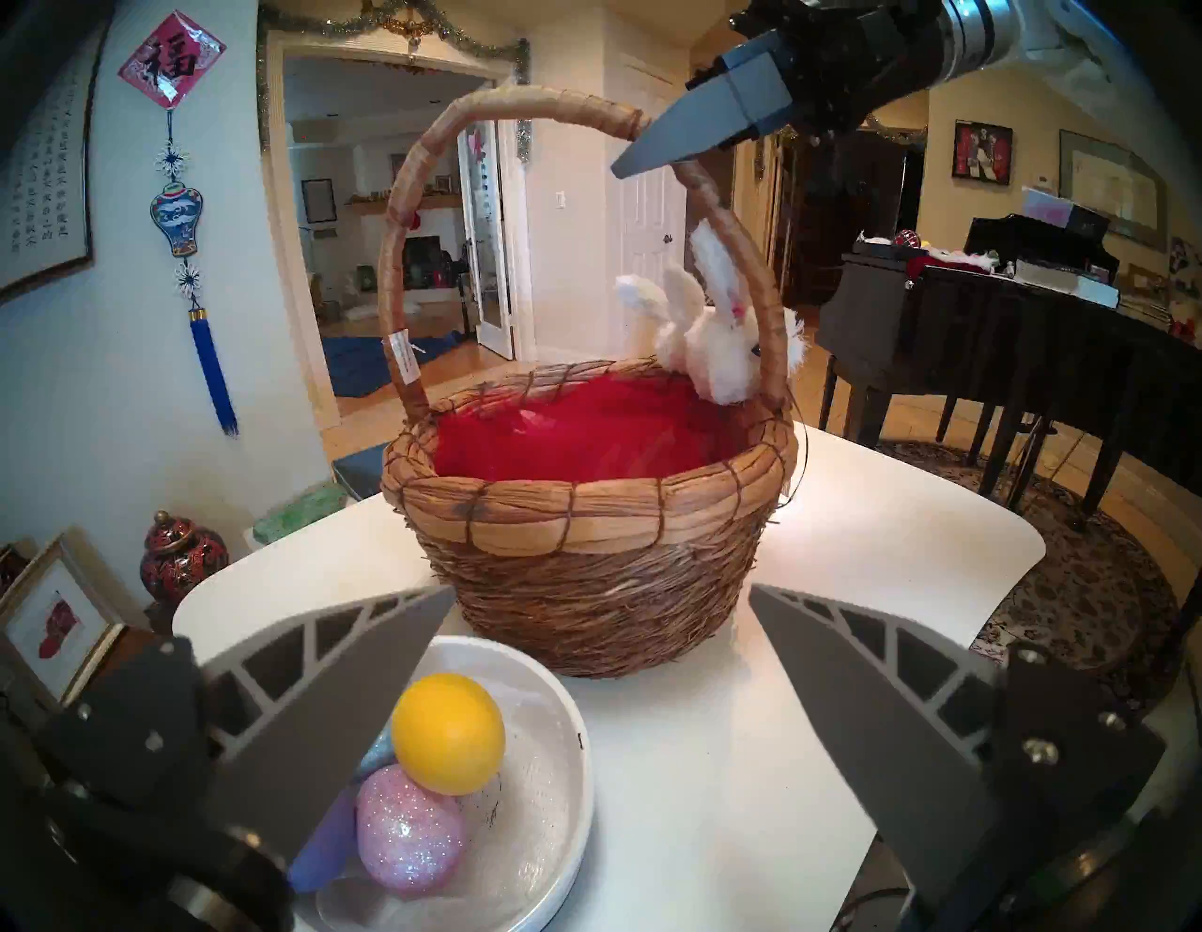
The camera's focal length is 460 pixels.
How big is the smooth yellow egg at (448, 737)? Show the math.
True span ≈ 4.4 cm
Endpoints: (436, 673), (460, 794)
Apparent span = √((460 − 436)² + (794 − 673)²) = 123 px
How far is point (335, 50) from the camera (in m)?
1.79
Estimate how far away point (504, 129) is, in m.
2.85
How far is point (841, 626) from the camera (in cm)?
8.0
